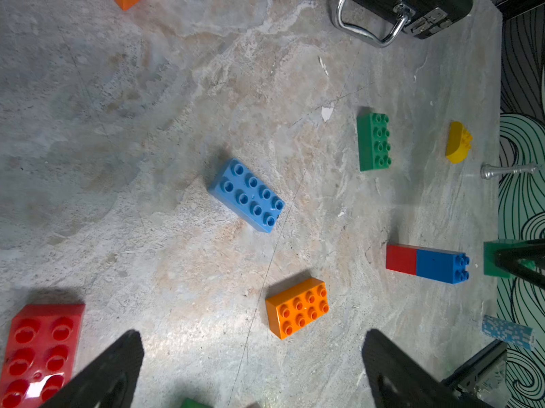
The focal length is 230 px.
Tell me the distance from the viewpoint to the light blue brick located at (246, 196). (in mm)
190
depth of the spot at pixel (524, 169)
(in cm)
48.4
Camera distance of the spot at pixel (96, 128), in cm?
14.9
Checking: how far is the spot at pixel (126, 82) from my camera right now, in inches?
6.3
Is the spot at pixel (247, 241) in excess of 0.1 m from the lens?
yes
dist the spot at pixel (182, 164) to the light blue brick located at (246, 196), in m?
0.058
